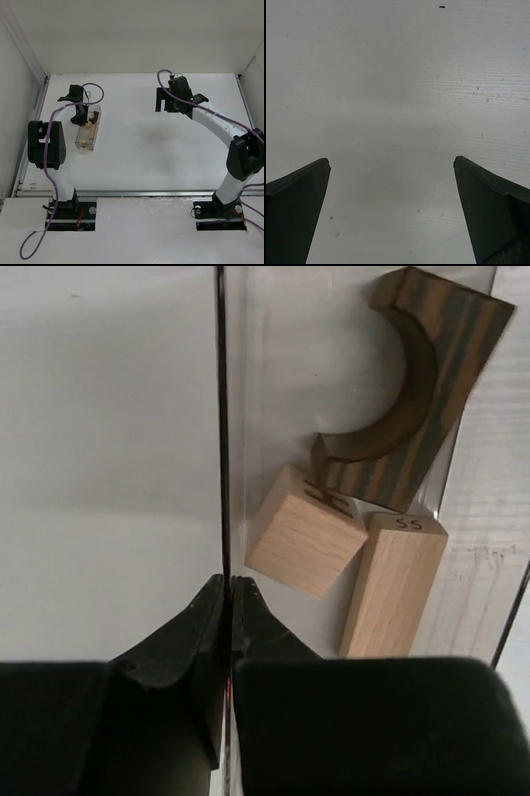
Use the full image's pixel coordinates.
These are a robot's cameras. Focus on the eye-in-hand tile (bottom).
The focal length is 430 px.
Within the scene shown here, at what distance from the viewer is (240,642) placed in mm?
86

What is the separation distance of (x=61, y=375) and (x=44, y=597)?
10.5cm

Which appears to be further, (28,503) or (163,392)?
(28,503)

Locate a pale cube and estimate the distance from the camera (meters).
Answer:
[300,531], 0.141 meters

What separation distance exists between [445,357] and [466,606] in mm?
109

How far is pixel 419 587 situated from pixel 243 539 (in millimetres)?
71

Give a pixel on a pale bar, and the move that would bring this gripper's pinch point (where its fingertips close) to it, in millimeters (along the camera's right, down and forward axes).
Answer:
[393,587], offset (60, 3, 14)

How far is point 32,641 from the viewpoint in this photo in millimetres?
214

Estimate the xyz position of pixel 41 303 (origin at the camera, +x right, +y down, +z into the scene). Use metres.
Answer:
(-0.076, -0.077, 0.142)

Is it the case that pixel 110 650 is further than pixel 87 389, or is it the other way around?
pixel 110 650

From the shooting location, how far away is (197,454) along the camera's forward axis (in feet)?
0.534

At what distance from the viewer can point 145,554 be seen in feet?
0.606

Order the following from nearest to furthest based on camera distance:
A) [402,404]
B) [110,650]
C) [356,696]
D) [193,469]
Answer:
[356,696] → [402,404] → [193,469] → [110,650]

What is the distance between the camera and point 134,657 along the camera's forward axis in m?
0.079

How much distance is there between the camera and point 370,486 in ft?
0.450

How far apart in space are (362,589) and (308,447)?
5.8cm

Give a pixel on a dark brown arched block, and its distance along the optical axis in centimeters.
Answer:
(420,389), 13.3 centimeters

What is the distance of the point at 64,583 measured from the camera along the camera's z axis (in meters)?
0.195

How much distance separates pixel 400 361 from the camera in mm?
144

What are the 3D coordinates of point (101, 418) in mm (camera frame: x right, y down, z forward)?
(-61, -42, 159)
